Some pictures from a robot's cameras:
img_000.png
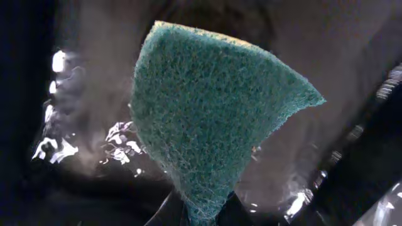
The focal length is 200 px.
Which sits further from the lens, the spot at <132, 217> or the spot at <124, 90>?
the spot at <132, 217>
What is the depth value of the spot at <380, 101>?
4.7 inches
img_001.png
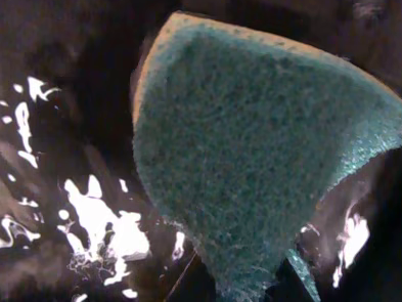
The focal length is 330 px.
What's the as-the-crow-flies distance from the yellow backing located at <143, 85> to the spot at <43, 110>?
1.2 inches
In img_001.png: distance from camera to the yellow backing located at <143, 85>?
2.8 inches
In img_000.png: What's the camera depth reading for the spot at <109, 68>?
4.0 inches
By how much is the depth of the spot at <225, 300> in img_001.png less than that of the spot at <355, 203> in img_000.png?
1.8 inches
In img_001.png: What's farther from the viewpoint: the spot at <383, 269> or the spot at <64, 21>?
the spot at <383, 269>
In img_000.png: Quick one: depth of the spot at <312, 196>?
5.7 inches
